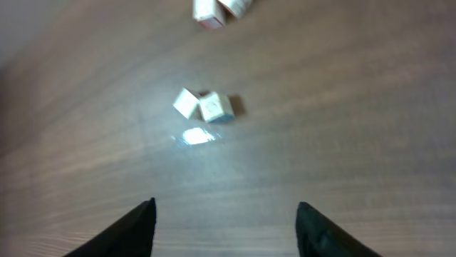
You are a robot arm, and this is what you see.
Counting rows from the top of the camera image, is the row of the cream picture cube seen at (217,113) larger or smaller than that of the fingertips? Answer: smaller
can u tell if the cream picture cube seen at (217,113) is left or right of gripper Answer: left
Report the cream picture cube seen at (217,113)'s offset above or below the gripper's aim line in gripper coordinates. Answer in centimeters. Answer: down 3.1
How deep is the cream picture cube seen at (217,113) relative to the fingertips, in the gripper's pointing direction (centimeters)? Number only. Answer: 19.6
